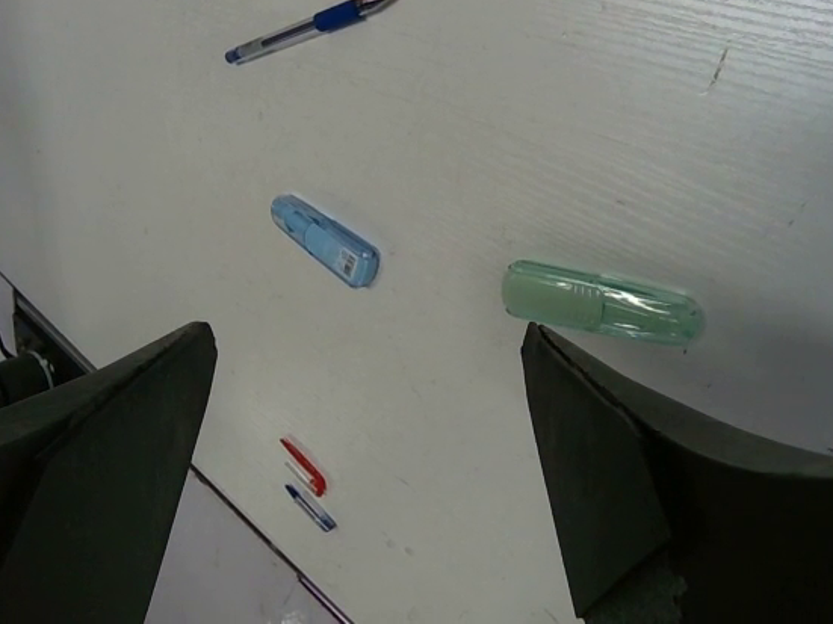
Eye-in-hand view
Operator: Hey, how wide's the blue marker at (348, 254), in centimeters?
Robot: 2.6 centimeters
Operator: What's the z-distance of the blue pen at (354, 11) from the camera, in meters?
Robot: 0.309 meters
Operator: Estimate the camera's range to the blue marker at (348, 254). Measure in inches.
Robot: 13.5 inches
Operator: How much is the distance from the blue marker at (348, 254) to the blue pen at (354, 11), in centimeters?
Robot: 13.1 centimeters
